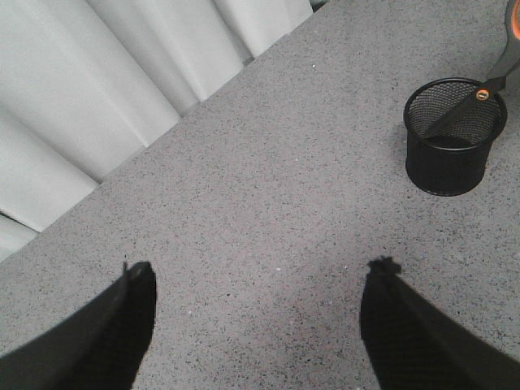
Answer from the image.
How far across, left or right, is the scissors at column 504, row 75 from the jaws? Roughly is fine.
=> right by 22 cm
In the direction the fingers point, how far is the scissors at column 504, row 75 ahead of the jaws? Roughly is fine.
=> 27 cm
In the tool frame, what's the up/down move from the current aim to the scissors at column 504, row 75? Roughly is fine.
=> up by 3 cm
